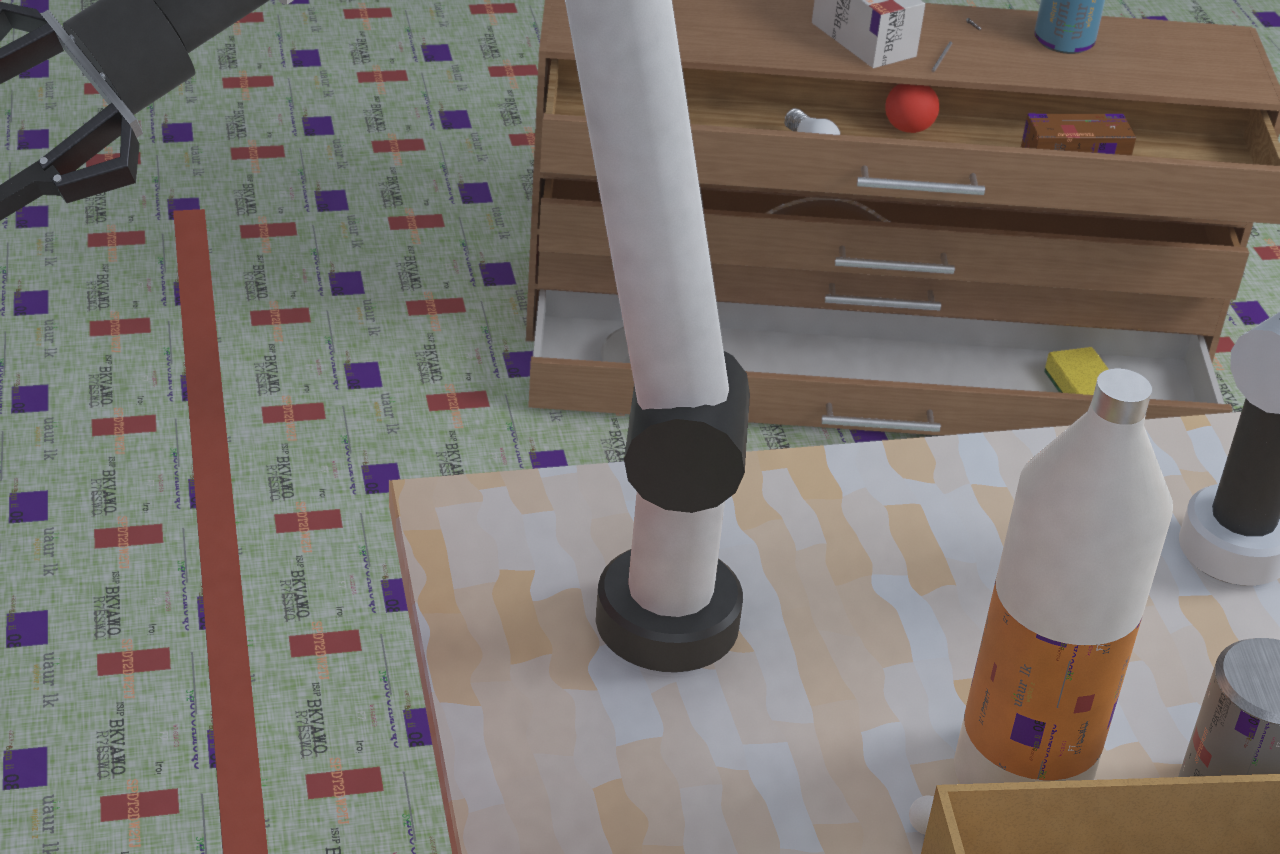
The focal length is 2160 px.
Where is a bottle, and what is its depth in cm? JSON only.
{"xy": [1068, 596], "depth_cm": 122.8}
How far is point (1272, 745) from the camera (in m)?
1.290
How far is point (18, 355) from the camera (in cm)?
275.0
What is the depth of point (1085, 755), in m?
1.316
